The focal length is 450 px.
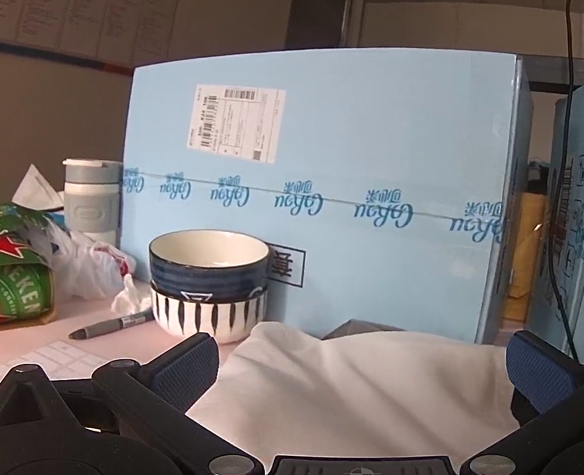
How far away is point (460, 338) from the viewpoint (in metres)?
0.334

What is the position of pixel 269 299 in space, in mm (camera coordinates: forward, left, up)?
(439, 23, -60)

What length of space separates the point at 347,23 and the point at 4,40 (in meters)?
3.322

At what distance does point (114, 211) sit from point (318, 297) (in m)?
0.305

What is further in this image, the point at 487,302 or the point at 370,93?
the point at 370,93

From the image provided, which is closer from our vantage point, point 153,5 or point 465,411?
point 465,411

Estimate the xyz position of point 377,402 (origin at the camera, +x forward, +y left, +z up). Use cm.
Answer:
(25.7, -5.0, -10.1)

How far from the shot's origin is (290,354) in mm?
298

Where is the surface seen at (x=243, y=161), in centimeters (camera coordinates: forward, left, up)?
(44.4, 5.0, 7.5)

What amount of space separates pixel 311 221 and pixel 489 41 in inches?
153.70

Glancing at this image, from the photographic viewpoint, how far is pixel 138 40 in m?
2.012

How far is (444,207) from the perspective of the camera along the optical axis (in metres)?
0.333

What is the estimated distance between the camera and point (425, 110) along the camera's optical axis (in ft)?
1.096

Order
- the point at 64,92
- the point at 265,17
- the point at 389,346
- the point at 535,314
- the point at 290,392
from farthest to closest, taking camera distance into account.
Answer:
the point at 265,17
the point at 64,92
the point at 535,314
the point at 389,346
the point at 290,392

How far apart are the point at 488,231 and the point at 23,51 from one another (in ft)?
6.247

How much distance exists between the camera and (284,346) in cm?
31.1

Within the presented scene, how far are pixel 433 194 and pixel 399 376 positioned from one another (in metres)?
0.146

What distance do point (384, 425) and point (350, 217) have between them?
19.1 cm

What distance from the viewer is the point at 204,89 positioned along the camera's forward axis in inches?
18.32

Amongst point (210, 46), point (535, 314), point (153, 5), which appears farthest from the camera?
point (210, 46)

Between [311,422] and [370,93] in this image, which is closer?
[311,422]

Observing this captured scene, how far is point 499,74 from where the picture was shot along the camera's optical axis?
11.66 inches

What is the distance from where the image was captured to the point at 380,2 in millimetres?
3925
